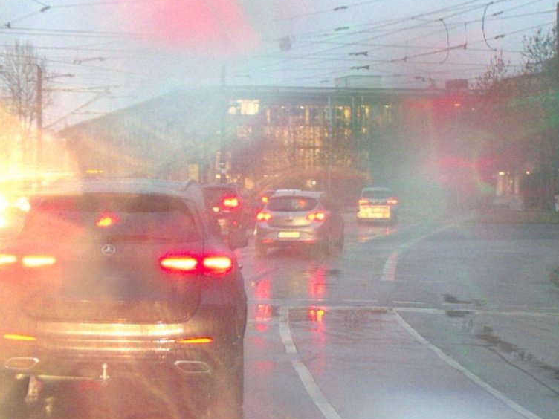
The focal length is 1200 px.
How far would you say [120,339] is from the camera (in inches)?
297

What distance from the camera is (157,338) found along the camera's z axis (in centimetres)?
757

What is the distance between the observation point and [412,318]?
15.9 meters

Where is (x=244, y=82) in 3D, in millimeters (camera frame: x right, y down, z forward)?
(-226, -781, 7758)

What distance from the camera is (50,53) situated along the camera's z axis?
7537 mm

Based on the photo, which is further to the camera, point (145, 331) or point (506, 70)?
point (506, 70)

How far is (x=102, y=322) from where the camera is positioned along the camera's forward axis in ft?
24.8

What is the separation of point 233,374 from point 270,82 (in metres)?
1.79

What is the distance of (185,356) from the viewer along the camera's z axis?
7.53 metres

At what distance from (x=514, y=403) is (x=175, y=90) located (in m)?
3.60

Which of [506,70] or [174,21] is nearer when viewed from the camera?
[174,21]

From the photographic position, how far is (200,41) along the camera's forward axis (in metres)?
7.65

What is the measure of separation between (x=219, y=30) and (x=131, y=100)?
0.70 metres

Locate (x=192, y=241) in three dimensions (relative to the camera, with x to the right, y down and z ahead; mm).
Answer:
(-555, 198, 7634)

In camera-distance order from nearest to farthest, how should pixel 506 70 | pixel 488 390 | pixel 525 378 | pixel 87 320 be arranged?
pixel 87 320, pixel 488 390, pixel 525 378, pixel 506 70

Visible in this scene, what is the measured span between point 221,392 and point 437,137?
2619 inches

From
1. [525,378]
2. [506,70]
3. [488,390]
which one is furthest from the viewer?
[506,70]

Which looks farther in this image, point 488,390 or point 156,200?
point 488,390

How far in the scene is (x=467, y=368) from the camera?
11168 mm

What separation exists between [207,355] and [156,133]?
54.8 inches

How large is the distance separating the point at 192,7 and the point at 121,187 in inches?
46.5

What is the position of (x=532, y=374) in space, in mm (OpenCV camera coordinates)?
(2193, 1378, 10874)

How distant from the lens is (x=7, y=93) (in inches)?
300
